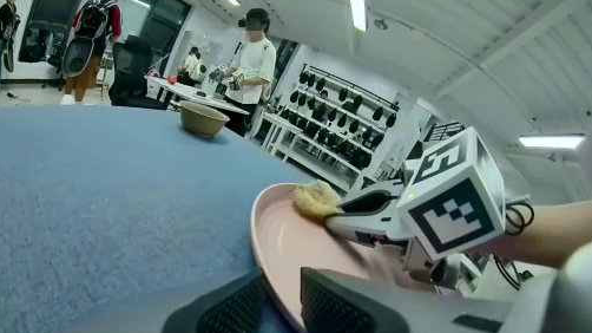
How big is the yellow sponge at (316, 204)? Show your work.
True span ≈ 5.5 cm
Edges: (312, 182), (320, 220)
Span in pixels = sqrt((320 - 312)^2 + (220 - 182)^2) = 39 px
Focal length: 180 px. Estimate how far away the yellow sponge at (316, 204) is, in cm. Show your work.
Depth = focal length * true span / span in pixels = 180 * 5.5 / 39 = 25.4 cm
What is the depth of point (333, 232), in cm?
22.4
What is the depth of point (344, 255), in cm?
19.8
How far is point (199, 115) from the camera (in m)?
0.319
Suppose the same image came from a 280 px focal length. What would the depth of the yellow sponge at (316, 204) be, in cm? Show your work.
Depth = focal length * true span / span in pixels = 280 * 5.5 / 39 = 39.5 cm
